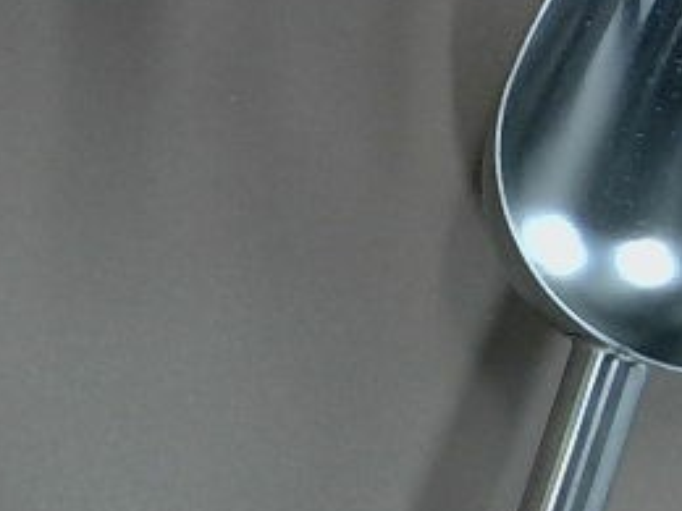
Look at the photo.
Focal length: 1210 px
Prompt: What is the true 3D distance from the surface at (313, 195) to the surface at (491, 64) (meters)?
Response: Around 0.06 m

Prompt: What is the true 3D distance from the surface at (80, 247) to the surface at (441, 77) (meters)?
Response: Around 0.10 m

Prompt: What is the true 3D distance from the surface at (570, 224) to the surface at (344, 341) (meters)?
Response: Around 0.07 m

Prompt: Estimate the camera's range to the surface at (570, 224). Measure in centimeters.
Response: Around 31 cm

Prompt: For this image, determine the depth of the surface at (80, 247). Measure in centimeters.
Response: Around 31 cm

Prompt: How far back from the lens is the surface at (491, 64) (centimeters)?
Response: Around 32 cm

